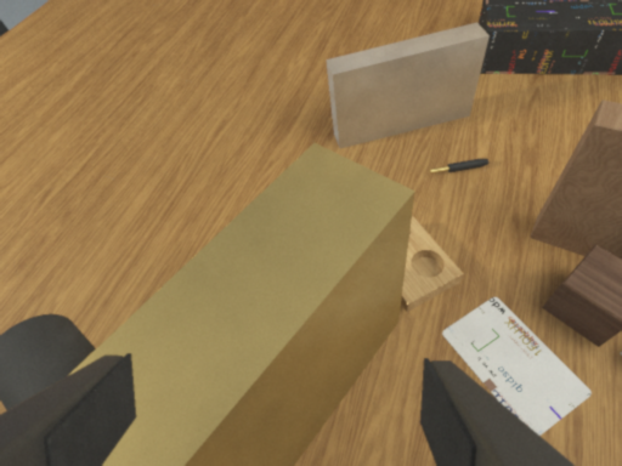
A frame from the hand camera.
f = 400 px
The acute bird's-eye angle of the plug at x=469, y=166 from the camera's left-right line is 6°.
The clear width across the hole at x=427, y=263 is 0.026 m.
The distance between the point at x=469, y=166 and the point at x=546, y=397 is 0.207 m.
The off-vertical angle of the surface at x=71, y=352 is 42°.
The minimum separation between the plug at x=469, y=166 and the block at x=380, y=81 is 0.062 m.
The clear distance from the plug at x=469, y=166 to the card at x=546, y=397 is 0.130 m.
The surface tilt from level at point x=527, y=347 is 0°.
